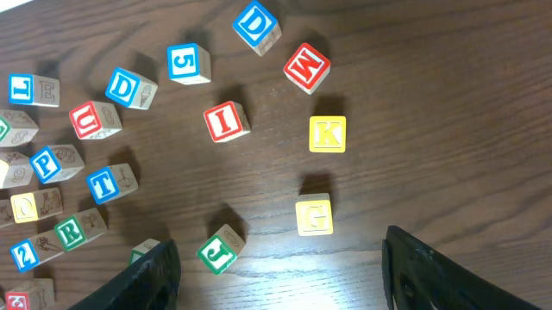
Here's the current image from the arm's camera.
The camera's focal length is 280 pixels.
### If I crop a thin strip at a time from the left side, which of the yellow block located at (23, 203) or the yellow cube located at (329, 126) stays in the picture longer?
the yellow cube

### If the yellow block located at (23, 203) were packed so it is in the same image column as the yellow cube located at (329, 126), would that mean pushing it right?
yes

